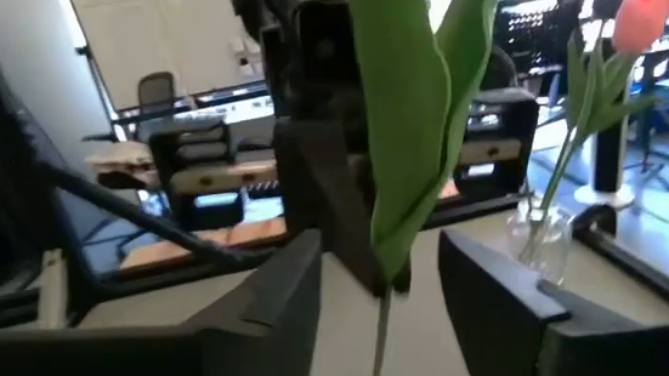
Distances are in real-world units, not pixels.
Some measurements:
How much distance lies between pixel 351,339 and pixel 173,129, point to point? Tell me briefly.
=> Roughly 35.0 centimetres in a straight line.
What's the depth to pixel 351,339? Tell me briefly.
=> Estimated at 45.5 centimetres.
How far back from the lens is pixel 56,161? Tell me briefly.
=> 55.2 centimetres.
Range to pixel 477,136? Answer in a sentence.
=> I'd say 19.7 centimetres.
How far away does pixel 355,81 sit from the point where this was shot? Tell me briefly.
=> 18.3 centimetres or so.
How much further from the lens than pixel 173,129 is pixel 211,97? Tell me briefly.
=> Roughly 283.1 centimetres.
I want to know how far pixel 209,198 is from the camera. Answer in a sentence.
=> That's 19.8 centimetres.
